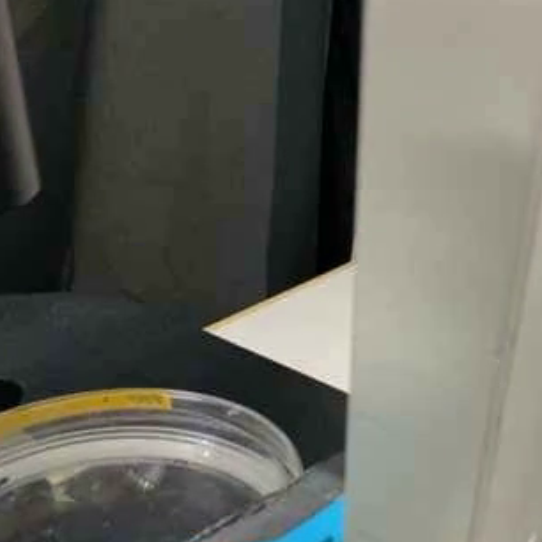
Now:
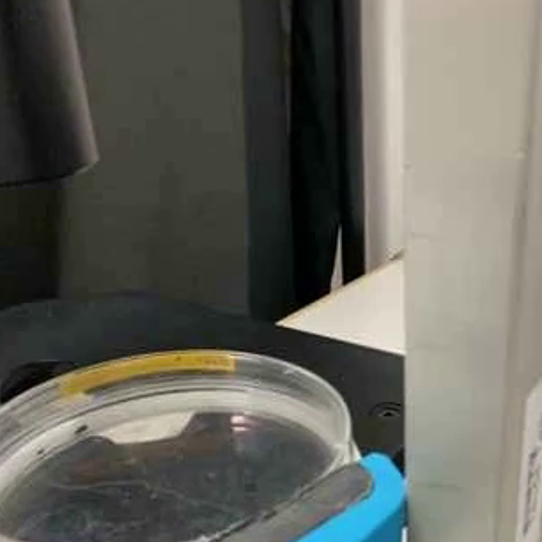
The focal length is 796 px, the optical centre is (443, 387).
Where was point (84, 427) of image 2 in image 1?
[4, 480]
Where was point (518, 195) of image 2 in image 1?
[492, 405]
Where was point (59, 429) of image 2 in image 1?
out of view
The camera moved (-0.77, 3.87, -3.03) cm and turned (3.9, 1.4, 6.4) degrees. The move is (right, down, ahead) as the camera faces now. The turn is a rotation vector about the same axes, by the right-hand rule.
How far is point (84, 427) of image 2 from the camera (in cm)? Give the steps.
Match in image 1: (4, 480)
Lens distortion: small
Corrected for the turn = (4, 480) rotated by (-3.9, -1.4, -6.4) degrees = (-11, 588)
Shift in y = 588 - 427 = 161 px
Pixels from centre = 588 - 387 = 201 px
Depth = (focal length * move down - pixels from centre * move ahead) / shift = (796 * 3.87 - 201 * (-3.03)) / 161 = (3080.52 - (-609.03)) / 161 = 3689.55 / 161 = 22.9 cm
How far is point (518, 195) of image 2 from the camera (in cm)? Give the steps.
Match in image 1: (492, 405)
Lens distortion: small
Corrected for the turn = (492, 405) rotated by (-3.9, -1.4, -6.4) degrees = (477, 455)
Shift in y = 455 - 195 = 260 px
Pixels from centre = 455 - 387 = 68 px
Depth = (focal length * move down - pixels from centre * move ahead) / shift = (796 * 3.87 - 68 * (-3.03)) / 260 = (3080.52 - (-206.04)) / 260 = 3286.56 / 260 = 12.6 cm
